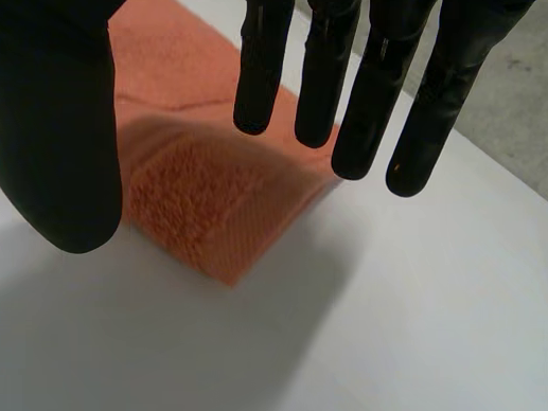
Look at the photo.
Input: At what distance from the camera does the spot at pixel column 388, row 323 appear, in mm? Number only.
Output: 175
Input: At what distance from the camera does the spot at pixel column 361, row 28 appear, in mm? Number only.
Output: 608
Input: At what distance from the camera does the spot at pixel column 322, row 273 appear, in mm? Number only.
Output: 175
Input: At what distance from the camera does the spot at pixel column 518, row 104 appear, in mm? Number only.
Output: 562
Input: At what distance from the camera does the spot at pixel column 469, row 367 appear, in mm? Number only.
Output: 185
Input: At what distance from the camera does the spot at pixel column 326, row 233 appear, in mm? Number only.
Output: 200
